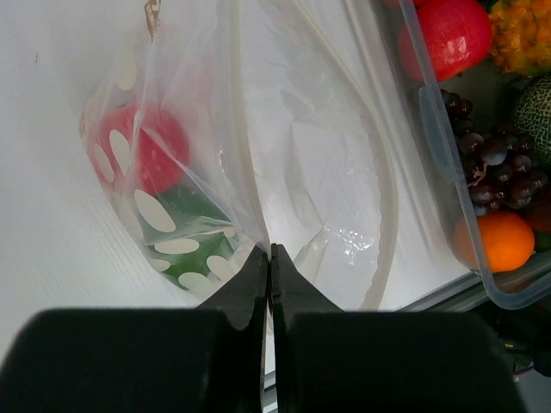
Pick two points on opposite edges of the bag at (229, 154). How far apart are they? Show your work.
Actual size ≈ 30.6 cm
Opposite edges: (88, 154), (386, 154)
Apparent size = 386 − 88 = 298 px
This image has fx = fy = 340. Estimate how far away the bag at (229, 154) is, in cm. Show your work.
Depth = focal length × actual size ÷ apparent size = 340 × 30.6 ÷ 298 = 34.9 cm
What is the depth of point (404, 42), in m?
0.34
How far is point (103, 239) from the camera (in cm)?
33.4
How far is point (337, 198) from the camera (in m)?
0.38
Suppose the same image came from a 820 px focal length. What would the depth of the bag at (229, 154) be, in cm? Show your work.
Depth = focal length × actual size ÷ apparent size = 820 × 30.6 ÷ 298 = 84.2 cm
